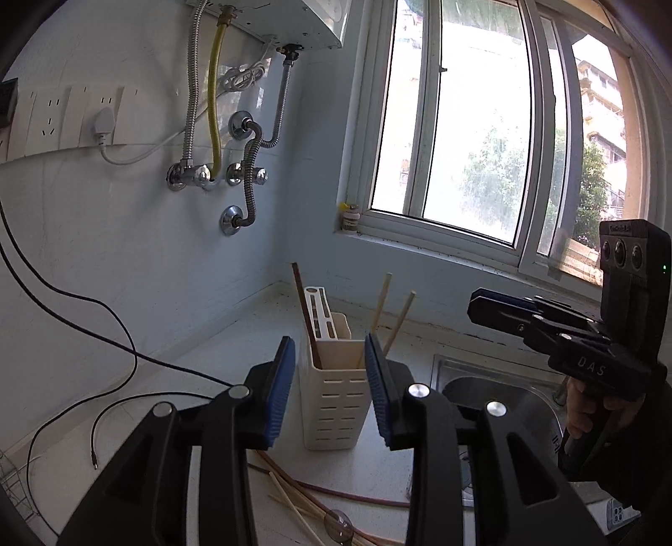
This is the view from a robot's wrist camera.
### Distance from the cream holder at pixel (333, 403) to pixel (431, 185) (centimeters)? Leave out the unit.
62.0

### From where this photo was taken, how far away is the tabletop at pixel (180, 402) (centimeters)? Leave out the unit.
33.3

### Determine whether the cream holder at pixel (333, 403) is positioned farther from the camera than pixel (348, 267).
No

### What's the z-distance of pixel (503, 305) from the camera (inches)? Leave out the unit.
5.7

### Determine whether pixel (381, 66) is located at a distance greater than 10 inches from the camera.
Yes

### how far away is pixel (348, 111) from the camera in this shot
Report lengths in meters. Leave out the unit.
0.566

